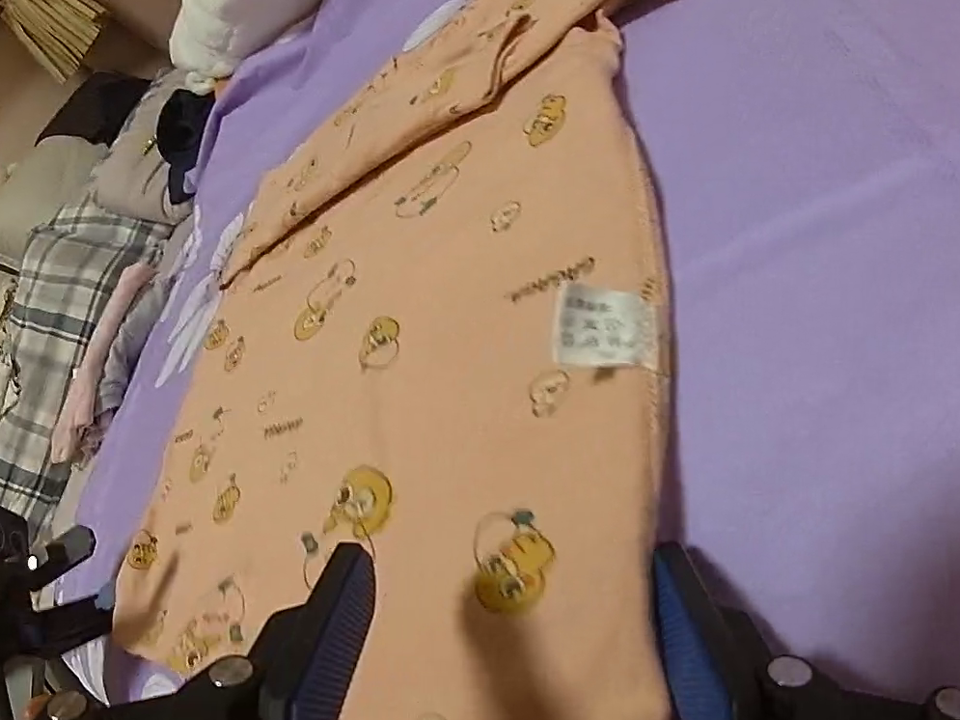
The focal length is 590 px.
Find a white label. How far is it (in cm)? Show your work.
Pixel: (599, 327)
Opposite edges: (555, 323), (655, 328)
Size in the image = √((655 − 555)² + (328 − 323)²) = 100 px
True size ≈ 2.4 cm
Distance from the camera = focal length × true size / size in the image = 590 × 2.4 / 100 = 14.2 cm
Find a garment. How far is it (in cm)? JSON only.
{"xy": [385, 392], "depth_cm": 20.5}
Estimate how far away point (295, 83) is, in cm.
63.6
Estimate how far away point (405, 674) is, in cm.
14.0
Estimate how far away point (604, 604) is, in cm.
11.5
